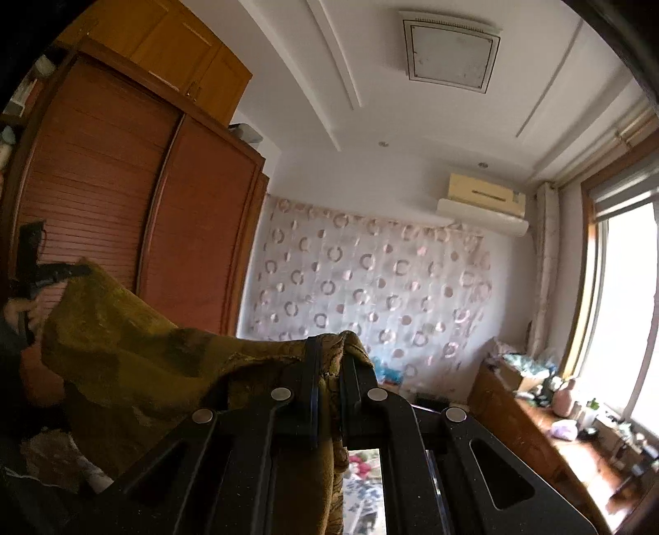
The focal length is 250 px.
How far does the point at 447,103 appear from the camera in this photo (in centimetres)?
125.3

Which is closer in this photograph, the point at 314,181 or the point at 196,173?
the point at 196,173

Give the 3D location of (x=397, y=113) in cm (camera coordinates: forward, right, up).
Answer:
(154.0, 49.3, 123.5)

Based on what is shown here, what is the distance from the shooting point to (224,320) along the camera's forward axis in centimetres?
152.2

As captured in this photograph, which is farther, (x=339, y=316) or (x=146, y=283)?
(x=339, y=316)

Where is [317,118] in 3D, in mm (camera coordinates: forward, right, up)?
(1800, -103, 1339)

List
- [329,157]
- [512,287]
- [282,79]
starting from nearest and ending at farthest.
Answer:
1. [282,79]
2. [512,287]
3. [329,157]

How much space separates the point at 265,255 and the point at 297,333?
2.746 feet

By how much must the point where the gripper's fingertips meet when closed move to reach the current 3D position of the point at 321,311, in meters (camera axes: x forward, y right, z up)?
(2.247, -0.075, -0.230)

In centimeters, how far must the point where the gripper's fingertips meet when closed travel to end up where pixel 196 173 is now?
121.3

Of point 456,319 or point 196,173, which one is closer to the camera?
point 196,173

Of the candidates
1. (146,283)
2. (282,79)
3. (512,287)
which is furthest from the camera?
(512,287)

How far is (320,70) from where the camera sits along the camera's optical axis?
121.0 centimetres

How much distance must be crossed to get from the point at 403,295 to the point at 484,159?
4.710ft

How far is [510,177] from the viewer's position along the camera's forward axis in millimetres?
1831

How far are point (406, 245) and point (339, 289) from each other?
0.71 meters

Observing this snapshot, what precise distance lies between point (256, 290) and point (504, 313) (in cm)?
241.9

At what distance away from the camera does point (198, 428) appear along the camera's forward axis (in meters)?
0.06

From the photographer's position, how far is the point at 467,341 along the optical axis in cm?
203.8

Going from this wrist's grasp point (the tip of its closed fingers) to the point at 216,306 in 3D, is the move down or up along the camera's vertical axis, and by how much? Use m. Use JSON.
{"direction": "down", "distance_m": 0.103}

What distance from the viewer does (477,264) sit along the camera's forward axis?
6.580ft

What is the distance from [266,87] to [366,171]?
1215 millimetres

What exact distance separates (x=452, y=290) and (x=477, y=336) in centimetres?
49.1

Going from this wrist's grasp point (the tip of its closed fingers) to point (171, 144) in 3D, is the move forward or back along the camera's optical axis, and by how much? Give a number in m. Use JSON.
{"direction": "forward", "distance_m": 0.698}

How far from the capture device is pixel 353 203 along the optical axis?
7.522ft

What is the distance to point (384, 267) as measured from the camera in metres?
2.22

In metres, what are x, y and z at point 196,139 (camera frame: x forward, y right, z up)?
(0.933, -0.610, 0.657)
